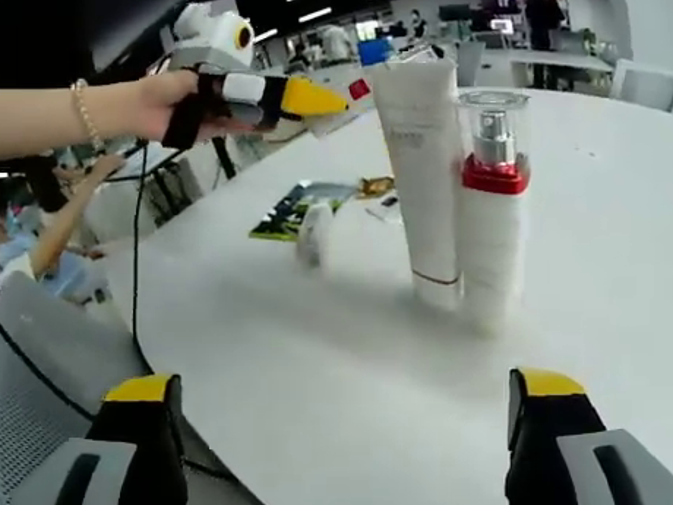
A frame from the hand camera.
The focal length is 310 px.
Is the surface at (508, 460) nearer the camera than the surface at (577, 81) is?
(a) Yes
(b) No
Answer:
(a)
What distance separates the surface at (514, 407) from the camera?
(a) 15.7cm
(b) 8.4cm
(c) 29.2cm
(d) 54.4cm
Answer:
(b)
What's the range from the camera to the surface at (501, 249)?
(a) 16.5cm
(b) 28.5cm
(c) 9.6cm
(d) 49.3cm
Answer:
(a)
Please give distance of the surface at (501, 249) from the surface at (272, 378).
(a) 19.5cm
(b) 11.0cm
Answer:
(a)
